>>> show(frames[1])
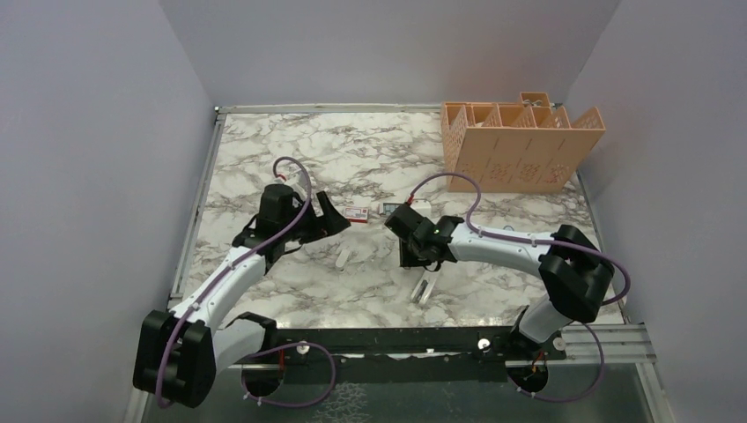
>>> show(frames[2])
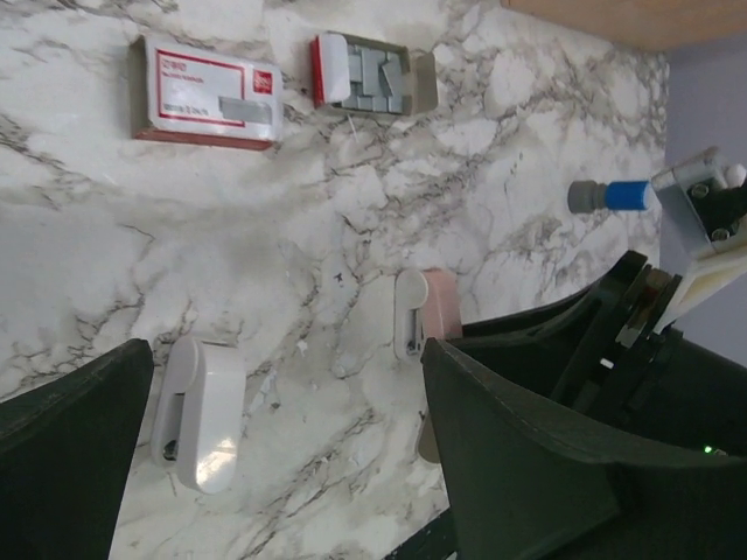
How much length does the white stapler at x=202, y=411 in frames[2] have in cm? 6.2 cm.
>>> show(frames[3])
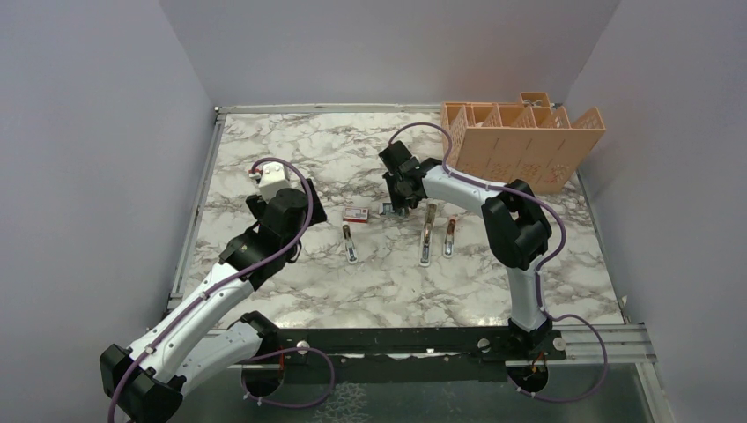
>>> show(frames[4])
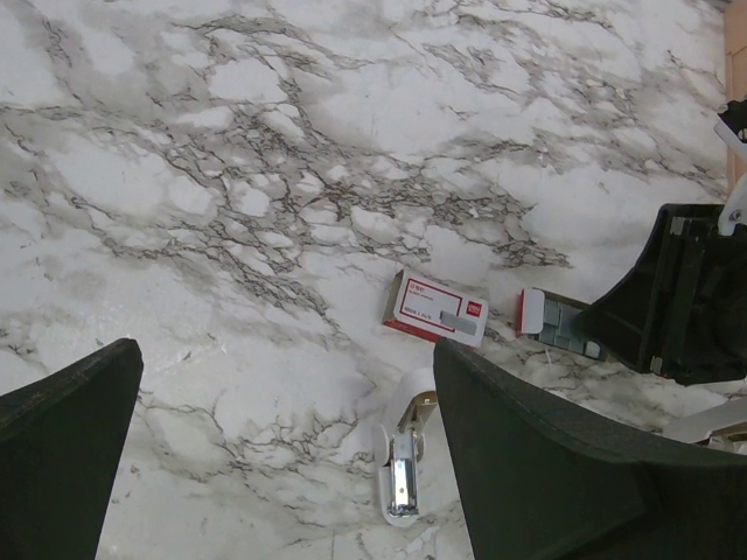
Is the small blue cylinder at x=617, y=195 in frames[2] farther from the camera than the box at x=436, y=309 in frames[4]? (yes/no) Yes.
